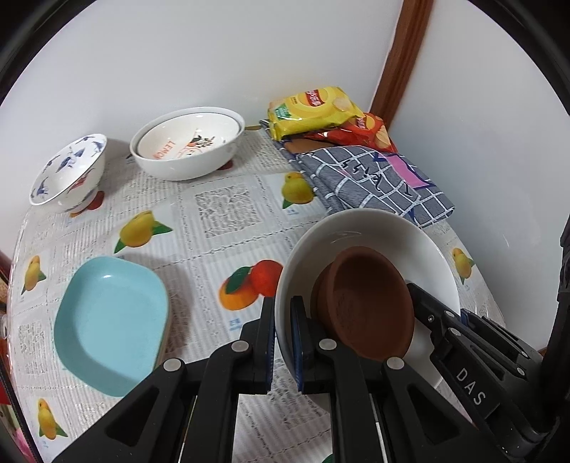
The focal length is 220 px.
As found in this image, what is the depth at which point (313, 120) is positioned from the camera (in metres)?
0.359

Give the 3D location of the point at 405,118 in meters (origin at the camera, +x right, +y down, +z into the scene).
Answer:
(0.357, -0.373, 0.474)

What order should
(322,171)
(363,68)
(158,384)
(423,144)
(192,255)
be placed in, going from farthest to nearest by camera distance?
(423,144), (363,68), (322,171), (192,255), (158,384)

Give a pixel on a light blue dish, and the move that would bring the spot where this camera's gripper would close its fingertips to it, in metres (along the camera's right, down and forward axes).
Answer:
(110,321), offset (-0.187, 0.046, 0.046)

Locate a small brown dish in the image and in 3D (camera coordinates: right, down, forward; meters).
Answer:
[367, 303], at (0.054, 0.035, 0.128)

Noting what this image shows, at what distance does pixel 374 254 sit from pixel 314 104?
36.3cm

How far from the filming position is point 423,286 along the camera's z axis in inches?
5.20

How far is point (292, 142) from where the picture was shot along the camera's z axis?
401mm

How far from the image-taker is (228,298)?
0.232 meters

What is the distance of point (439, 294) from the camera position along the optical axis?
4.72 inches

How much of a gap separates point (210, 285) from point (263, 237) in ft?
0.301

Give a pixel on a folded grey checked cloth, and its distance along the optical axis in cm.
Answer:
(374, 182), 33.8 cm

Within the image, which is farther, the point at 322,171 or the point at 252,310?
the point at 322,171

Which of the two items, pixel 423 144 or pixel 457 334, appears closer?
pixel 457 334

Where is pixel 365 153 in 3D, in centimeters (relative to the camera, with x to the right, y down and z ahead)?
(15.2, -17.1, 35.1)

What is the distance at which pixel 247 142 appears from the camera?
1.313 ft

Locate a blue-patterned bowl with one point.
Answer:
(68, 175)

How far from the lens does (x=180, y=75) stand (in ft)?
0.935

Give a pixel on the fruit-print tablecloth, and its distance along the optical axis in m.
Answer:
(221, 210), 0.295 m

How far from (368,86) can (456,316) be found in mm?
629

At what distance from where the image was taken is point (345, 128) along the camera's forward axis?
391 mm

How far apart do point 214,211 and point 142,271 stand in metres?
0.133
